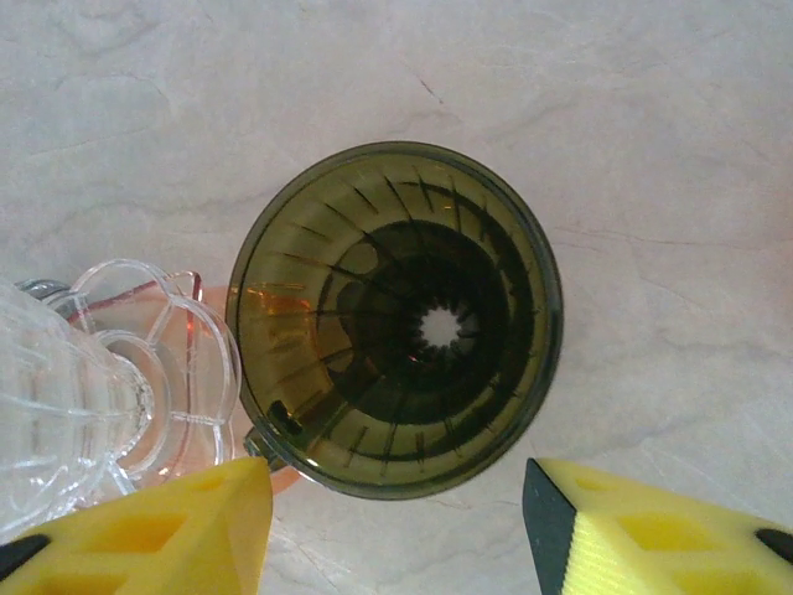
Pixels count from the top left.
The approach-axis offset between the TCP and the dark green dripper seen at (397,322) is 12 cm.
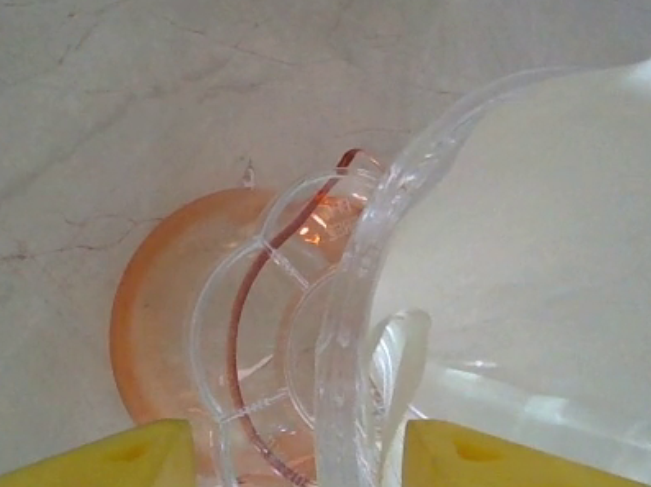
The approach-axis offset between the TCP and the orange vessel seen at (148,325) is 12 cm.
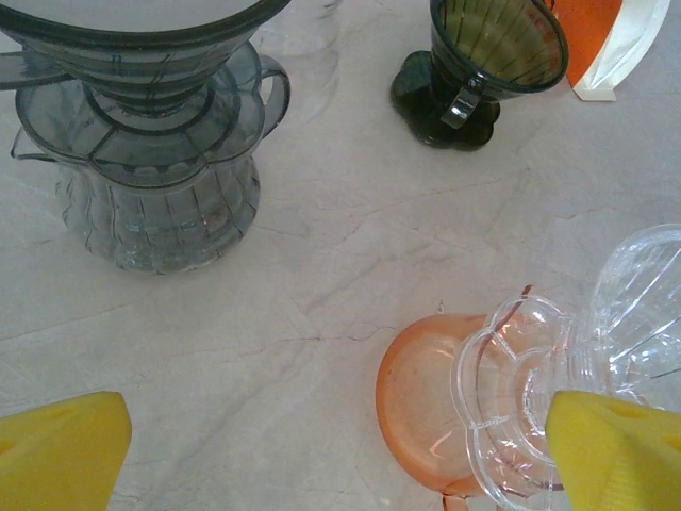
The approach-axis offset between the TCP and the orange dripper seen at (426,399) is 13 cm.
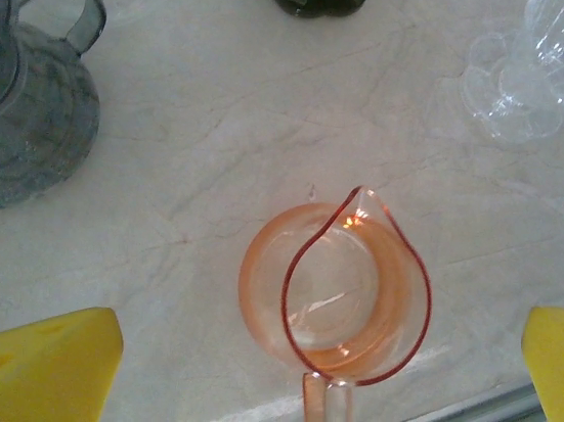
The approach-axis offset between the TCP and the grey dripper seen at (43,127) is 12 cm.
